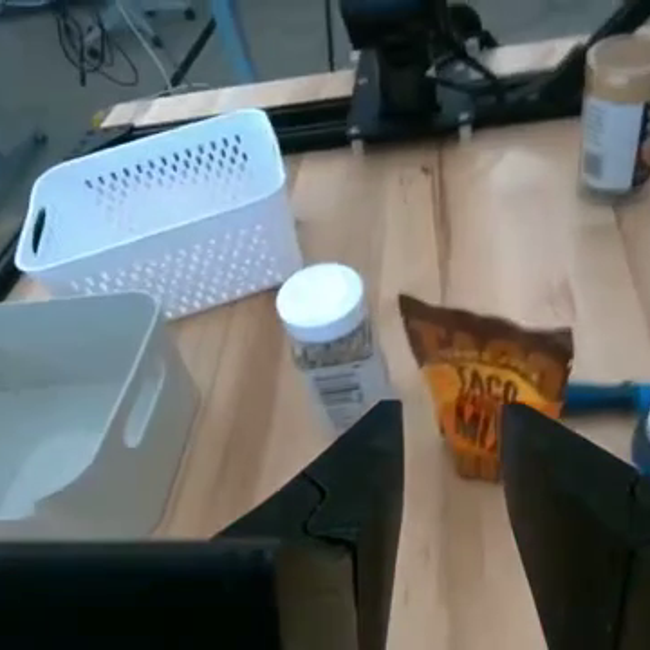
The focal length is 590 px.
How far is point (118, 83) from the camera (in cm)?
298.6
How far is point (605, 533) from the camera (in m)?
0.062
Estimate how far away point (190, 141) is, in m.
0.507
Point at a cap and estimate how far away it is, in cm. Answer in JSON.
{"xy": [320, 306], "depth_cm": 29.1}
